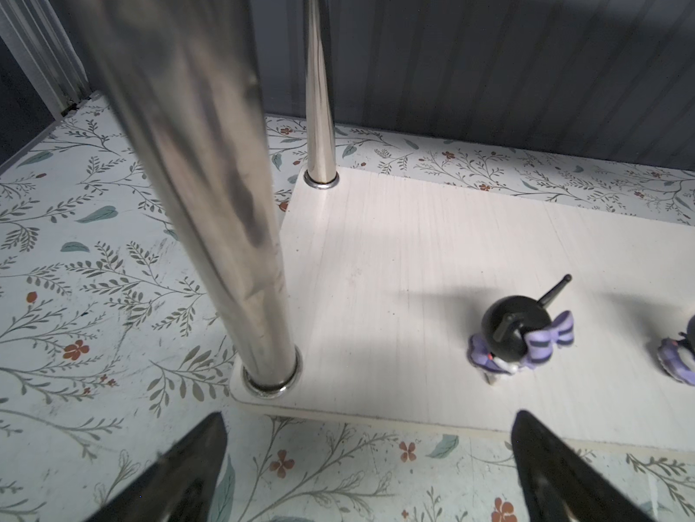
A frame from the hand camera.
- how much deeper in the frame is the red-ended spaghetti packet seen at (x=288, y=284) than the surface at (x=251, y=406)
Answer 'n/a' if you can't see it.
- n/a
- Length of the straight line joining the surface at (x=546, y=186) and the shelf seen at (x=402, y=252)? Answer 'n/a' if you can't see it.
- Roughly 12.7 inches
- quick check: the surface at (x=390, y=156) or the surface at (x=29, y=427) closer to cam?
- The surface at (x=29, y=427)
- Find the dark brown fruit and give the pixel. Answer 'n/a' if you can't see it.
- n/a
